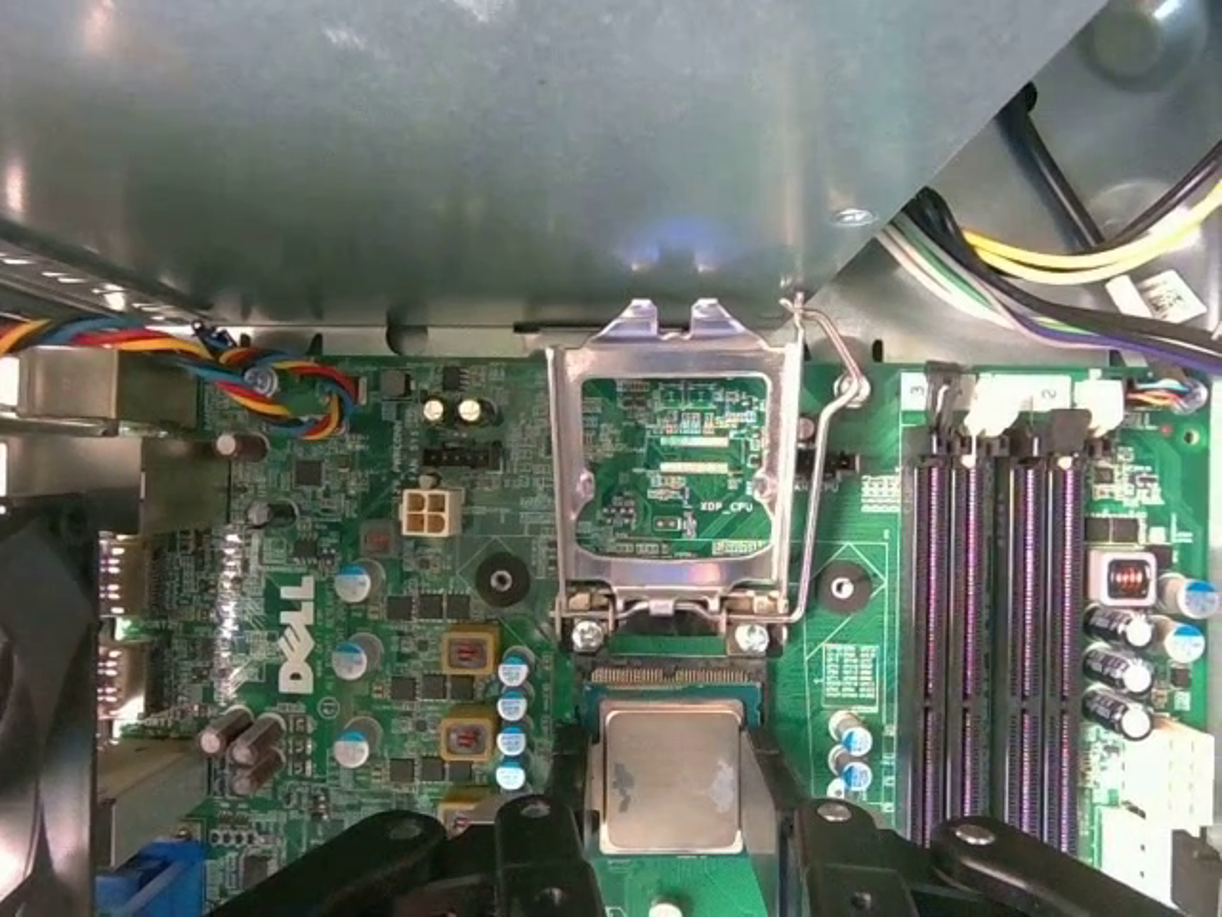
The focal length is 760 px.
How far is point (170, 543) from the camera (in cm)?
16.9
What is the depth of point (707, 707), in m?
0.159
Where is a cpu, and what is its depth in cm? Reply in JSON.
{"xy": [671, 774], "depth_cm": 15.7}
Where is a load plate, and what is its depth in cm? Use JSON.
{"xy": [671, 469], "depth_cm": 16.5}
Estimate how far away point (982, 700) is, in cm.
16.0
